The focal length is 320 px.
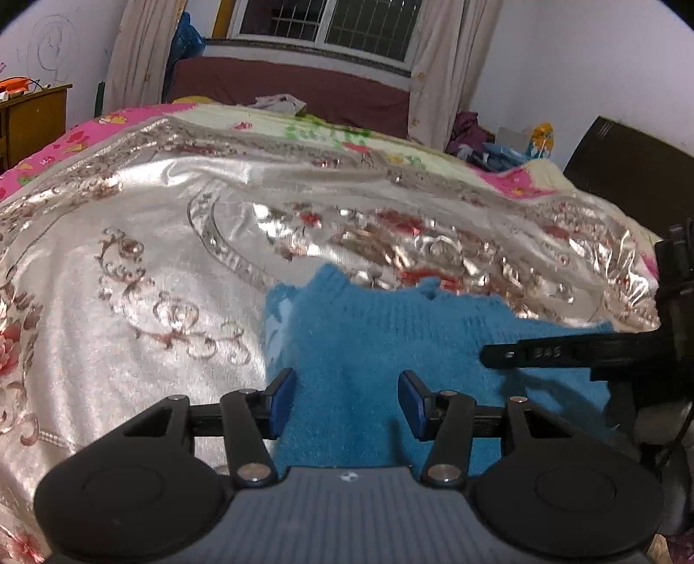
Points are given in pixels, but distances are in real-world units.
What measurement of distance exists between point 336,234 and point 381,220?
0.343 ft

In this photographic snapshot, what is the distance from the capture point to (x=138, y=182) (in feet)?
1.179

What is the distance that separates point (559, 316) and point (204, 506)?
49.3 cm

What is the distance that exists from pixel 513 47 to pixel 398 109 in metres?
1.048

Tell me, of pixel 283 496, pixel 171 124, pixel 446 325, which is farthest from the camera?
pixel 171 124

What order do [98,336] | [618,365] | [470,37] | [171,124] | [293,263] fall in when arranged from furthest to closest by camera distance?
[470,37] → [171,124] → [293,263] → [98,336] → [618,365]

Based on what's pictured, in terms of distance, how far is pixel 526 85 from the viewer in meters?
1.582

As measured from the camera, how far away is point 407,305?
27.4 cm

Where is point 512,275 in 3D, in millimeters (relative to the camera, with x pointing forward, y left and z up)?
(463, -257, 40)

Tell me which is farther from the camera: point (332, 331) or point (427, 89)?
point (427, 89)

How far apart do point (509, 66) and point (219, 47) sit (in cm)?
199.2

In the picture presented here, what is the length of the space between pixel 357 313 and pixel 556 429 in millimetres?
179

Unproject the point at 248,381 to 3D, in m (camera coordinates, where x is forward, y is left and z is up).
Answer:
(0.207, 0.068, -0.054)

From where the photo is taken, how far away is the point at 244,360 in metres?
0.219

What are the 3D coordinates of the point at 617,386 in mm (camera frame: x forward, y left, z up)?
(149, -173, -55)

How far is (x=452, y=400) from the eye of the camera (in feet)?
0.324

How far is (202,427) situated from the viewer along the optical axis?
8.9cm

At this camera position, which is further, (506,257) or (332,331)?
(506,257)

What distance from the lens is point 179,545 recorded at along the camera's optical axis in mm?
36

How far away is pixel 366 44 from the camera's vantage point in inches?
67.88

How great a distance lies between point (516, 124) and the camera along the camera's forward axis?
1.732 meters

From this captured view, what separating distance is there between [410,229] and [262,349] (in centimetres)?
32.3
